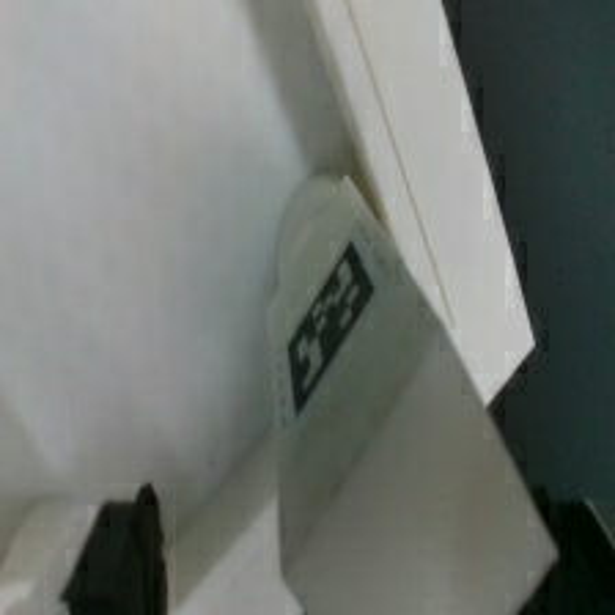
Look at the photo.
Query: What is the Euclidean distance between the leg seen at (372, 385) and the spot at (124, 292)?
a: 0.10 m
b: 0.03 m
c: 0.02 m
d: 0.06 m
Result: a
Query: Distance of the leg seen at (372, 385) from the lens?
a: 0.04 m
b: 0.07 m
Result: b
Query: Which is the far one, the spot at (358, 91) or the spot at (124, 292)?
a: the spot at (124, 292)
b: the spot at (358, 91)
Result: a
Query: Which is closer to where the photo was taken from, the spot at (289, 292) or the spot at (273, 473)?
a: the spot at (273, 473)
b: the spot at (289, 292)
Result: b
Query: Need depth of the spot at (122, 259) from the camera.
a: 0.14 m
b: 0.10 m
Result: a
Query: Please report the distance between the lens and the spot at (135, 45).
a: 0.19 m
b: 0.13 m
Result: b
